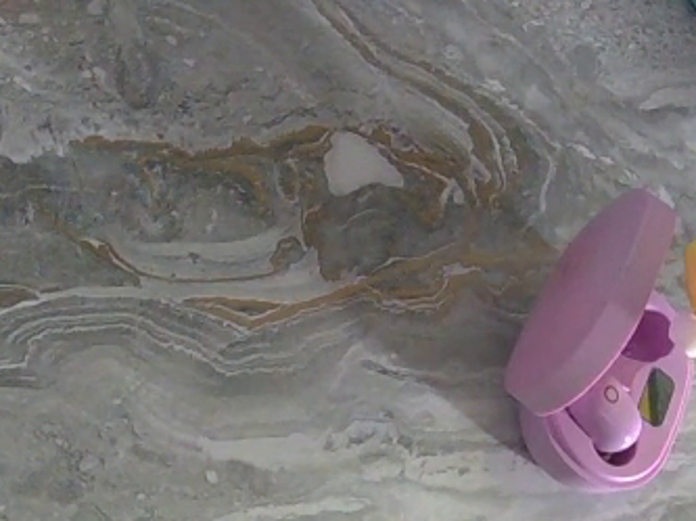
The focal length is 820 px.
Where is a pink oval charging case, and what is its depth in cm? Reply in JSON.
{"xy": [598, 312], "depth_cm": 16.9}
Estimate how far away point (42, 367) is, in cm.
16.5
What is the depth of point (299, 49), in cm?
21.5
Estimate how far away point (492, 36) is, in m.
0.247
